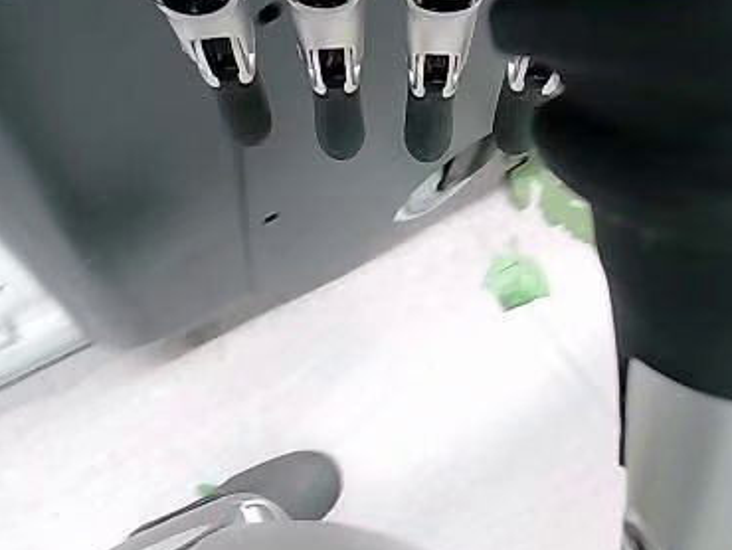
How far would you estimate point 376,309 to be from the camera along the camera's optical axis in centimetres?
63.4

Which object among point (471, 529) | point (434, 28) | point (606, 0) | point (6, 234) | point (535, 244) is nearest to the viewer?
point (606, 0)

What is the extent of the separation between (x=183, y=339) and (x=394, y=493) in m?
0.247

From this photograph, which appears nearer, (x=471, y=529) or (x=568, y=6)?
(x=568, y=6)

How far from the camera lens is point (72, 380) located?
575 millimetres

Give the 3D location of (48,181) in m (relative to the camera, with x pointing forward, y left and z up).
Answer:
(0.294, 0.140, 0.041)

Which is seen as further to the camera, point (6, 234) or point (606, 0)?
point (6, 234)

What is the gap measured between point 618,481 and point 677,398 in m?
0.588

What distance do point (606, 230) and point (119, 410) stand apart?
1.881 ft

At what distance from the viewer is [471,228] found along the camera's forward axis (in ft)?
2.256

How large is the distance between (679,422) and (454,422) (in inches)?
21.37

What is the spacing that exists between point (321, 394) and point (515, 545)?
22.9 centimetres

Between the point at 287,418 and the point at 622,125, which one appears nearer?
the point at 622,125

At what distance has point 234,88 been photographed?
0.163 m

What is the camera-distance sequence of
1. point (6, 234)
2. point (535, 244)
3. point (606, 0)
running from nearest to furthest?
point (606, 0), point (6, 234), point (535, 244)

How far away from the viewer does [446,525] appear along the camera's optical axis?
1.799ft

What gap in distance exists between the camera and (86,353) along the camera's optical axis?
587mm

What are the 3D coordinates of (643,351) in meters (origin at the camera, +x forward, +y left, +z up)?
(0.066, -0.031, -0.008)

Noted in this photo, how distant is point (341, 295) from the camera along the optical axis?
63.8 centimetres

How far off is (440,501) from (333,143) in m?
0.439

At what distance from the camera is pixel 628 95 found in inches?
2.19

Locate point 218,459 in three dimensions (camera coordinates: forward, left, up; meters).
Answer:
(0.558, 0.131, -0.167)

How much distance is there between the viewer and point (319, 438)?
57.4 cm
